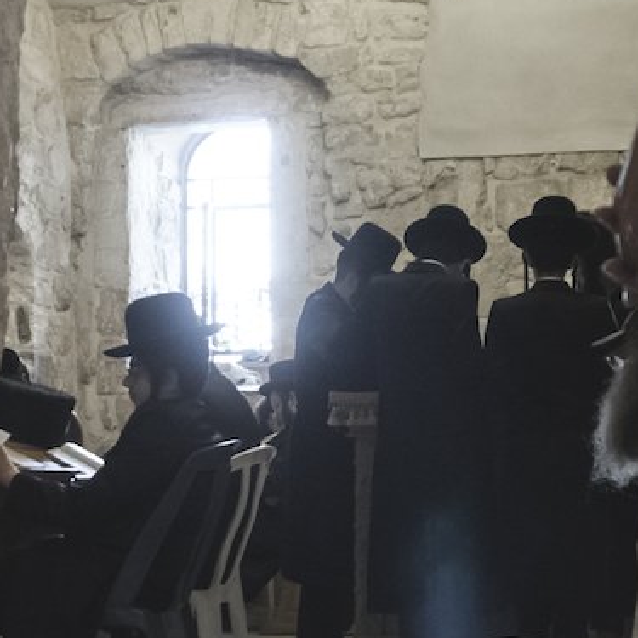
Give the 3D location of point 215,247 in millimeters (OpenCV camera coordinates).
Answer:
(-622, -427, 10883)

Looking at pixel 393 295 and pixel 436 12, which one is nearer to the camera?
pixel 393 295

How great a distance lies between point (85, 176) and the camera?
10031 millimetres

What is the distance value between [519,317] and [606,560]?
1.04 meters

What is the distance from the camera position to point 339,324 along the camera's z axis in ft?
19.7

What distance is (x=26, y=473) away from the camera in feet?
14.5

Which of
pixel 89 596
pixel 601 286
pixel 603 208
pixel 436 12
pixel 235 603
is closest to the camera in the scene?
pixel 603 208

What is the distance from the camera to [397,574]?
5.60 meters

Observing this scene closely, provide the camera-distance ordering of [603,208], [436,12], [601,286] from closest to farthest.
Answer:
1. [603,208]
2. [601,286]
3. [436,12]

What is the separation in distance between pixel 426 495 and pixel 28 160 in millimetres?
4401

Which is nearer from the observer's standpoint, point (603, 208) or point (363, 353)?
point (603, 208)

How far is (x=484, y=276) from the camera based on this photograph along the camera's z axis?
9.57 meters

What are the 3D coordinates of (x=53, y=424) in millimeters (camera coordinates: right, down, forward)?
(-763, 302, 5174)

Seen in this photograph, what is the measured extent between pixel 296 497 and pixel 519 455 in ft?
2.64

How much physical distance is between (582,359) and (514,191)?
3997mm

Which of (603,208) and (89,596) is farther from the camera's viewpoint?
(89,596)

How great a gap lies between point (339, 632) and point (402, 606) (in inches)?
25.5

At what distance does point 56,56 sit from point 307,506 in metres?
4.66

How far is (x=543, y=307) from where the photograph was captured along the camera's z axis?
5.59 m

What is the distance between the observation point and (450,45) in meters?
9.56

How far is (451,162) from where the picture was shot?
959 centimetres

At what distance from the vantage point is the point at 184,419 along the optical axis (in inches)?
177

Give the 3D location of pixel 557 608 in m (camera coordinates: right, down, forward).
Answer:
(0.74, 0.90, 5.66)
